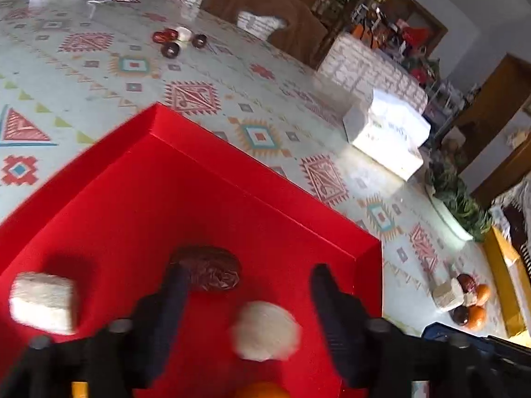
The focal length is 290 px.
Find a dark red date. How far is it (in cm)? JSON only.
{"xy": [211, 267], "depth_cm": 16.4}
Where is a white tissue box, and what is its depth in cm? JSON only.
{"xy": [388, 135], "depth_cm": 40.8}
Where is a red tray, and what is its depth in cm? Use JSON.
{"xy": [158, 133], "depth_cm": 23.8}
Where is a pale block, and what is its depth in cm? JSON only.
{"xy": [42, 302], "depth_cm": 9.9}
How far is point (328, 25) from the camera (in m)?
2.696
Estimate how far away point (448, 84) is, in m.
3.009
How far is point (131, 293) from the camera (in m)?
0.149
